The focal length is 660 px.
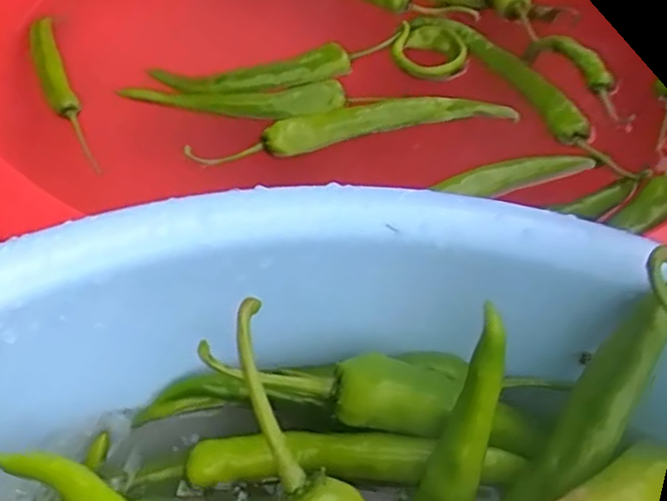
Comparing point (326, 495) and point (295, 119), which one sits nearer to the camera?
point (326, 495)

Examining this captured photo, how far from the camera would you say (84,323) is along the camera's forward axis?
272 millimetres

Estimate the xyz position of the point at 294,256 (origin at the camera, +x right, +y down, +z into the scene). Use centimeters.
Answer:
(-1.6, 0.3, 27.4)

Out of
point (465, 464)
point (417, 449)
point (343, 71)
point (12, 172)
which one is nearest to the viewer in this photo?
point (465, 464)

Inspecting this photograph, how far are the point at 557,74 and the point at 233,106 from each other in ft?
0.930

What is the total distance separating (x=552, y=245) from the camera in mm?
273

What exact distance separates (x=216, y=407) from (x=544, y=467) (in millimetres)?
147

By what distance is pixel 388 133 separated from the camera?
0.511 metres

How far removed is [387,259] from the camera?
274mm

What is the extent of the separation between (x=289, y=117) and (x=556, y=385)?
28.8 cm

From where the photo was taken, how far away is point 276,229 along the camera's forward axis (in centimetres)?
26.8

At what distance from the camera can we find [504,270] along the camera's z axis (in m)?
0.273

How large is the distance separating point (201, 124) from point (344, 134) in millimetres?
117

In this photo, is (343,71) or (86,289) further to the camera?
(343,71)

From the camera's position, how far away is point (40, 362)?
271 mm

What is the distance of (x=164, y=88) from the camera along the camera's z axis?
55.6 centimetres

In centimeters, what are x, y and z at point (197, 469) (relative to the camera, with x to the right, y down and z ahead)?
(-5.9, 9.5, 28.5)

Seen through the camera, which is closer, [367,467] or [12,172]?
[367,467]

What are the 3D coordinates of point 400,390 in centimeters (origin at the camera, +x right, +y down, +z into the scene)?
(2.8, 5.8, 27.3)

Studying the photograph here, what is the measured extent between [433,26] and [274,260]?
0.404 metres

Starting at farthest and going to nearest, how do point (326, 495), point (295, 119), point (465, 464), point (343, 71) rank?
point (343, 71) → point (295, 119) → point (465, 464) → point (326, 495)

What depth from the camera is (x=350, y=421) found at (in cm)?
27.7

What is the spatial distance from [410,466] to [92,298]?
14.8 centimetres
